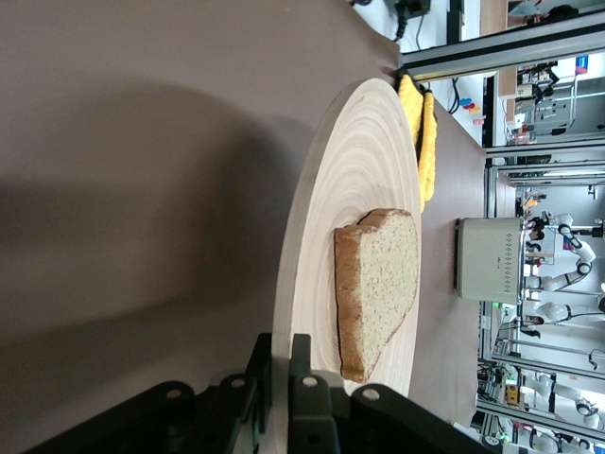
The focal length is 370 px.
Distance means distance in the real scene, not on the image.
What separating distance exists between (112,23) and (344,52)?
30.2 cm

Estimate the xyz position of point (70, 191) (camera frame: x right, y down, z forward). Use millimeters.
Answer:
(-120, -20, 186)

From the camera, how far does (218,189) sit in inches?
10.78

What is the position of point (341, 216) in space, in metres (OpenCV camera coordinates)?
(0.025, -0.010, 0.252)

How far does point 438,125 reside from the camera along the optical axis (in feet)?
2.879

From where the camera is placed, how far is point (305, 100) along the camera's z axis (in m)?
0.372

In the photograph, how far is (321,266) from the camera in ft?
0.756

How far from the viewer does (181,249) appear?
24.6 cm

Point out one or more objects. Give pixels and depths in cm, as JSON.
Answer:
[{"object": "plate", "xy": [351, 160], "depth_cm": 24.5}]

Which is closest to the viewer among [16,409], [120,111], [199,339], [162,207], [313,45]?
[16,409]

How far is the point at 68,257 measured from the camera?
0.186 meters

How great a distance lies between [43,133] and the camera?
0.572 ft

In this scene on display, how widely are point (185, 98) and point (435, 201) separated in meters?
0.741

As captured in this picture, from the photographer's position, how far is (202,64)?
25.6 cm

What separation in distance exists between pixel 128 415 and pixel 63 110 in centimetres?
15.6

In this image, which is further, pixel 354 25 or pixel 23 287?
pixel 354 25

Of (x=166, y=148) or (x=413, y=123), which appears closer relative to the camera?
(x=166, y=148)

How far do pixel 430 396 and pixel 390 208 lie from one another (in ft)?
2.516
